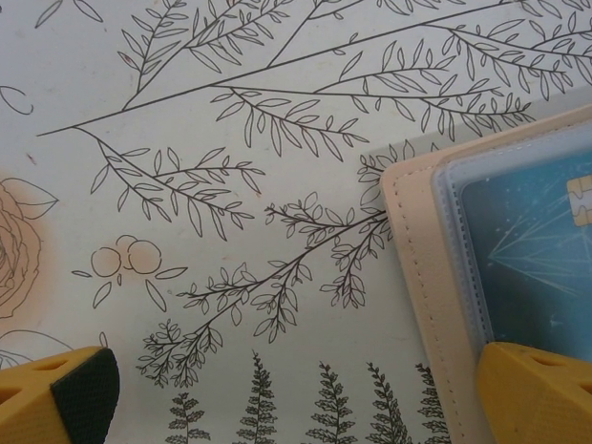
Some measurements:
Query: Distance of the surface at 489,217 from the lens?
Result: about 3.6 inches
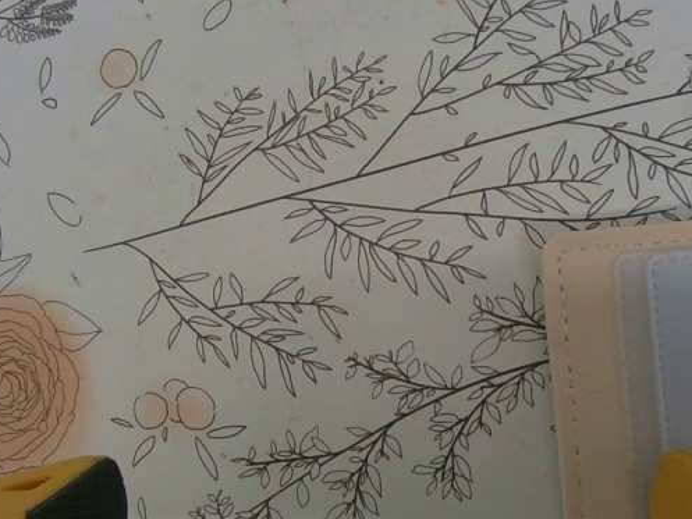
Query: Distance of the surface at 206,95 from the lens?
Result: about 4.8 inches
